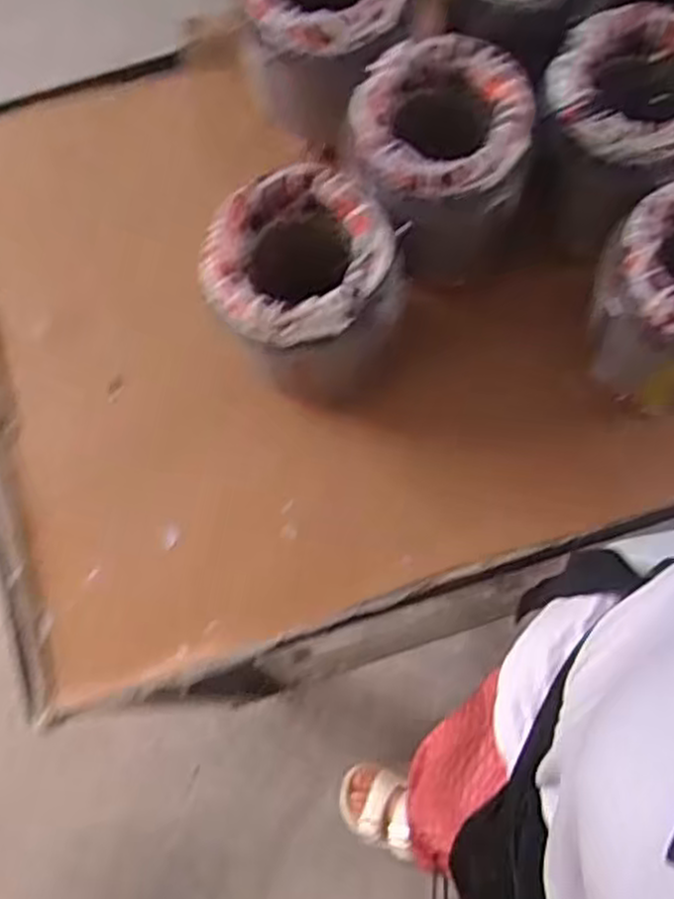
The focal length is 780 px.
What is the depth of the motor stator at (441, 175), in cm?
65.8
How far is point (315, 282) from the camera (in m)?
0.579
